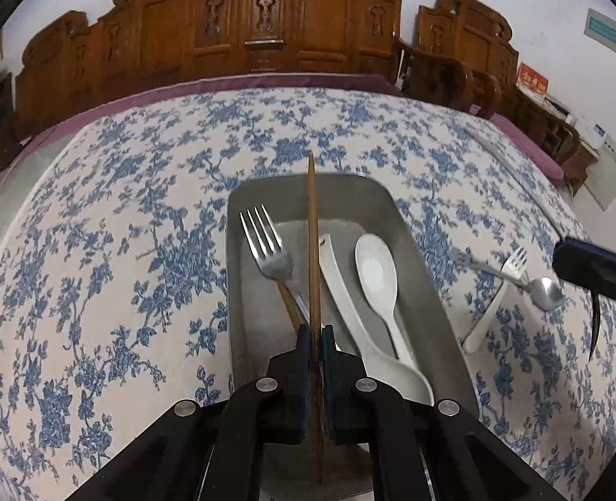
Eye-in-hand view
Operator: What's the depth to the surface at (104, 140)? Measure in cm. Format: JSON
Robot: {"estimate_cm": 35.2}
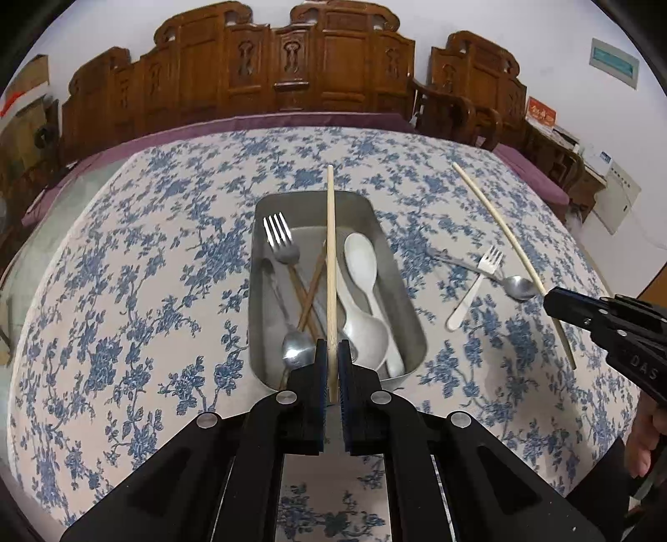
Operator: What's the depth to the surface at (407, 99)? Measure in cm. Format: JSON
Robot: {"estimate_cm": 100.4}
